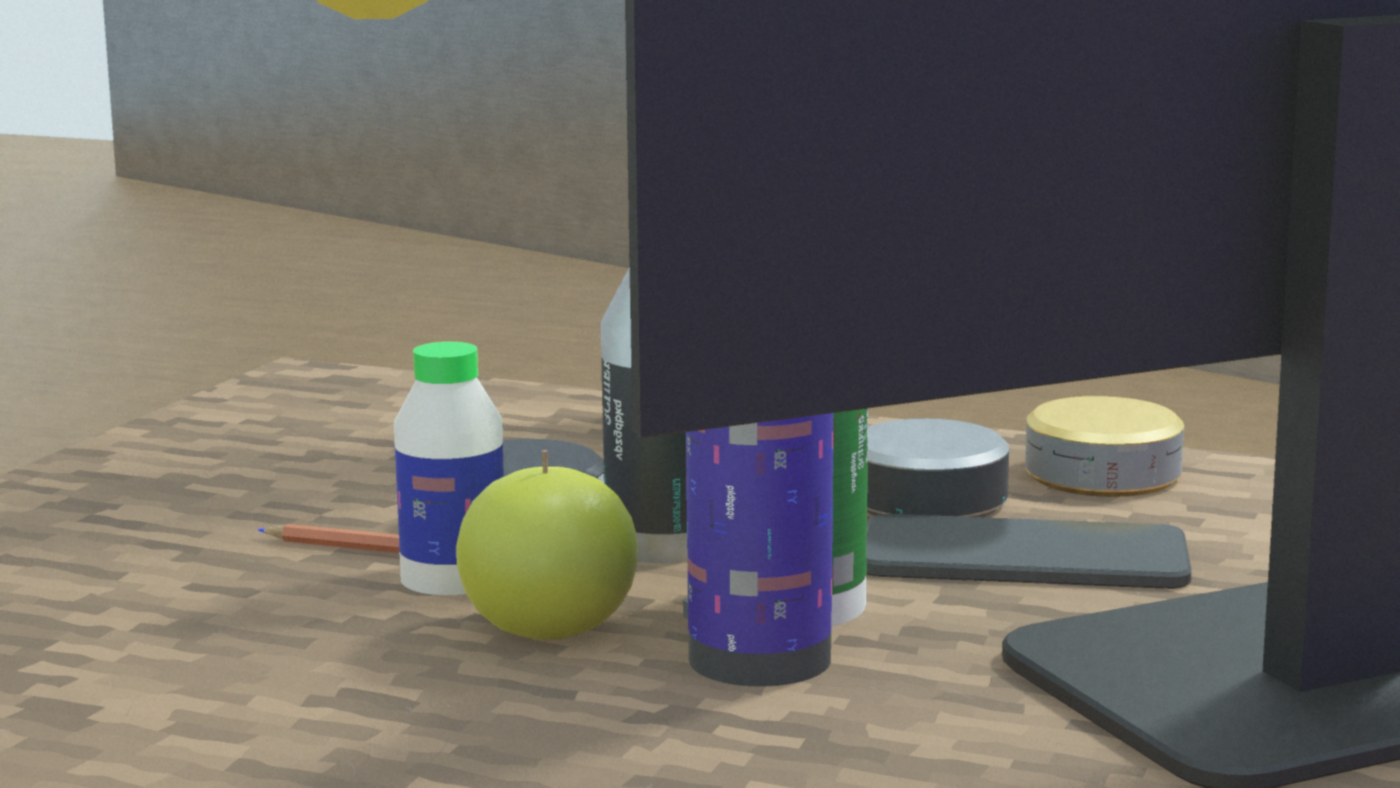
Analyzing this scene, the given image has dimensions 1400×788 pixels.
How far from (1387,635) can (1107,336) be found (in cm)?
18.6

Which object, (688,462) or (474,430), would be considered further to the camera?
(474,430)

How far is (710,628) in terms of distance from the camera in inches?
37.94

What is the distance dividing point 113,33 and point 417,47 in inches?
47.54

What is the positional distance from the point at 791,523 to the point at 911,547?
0.586ft

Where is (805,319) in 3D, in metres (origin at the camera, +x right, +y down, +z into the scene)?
(0.038, -0.027, 0.820)

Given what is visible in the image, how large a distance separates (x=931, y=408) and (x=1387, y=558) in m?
2.850

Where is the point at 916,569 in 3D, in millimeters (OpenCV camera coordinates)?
(104, 84, 1088)

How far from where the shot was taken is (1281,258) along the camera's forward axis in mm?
902

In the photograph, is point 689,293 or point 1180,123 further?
point 1180,123

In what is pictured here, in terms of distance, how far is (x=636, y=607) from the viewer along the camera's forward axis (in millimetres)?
1055

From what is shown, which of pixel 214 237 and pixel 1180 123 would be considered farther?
pixel 214 237

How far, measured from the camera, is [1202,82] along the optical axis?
86.7 centimetres

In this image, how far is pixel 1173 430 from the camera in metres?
1.218

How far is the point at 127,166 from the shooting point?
6072 millimetres

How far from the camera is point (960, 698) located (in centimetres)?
94.7

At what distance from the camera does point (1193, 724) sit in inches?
35.21
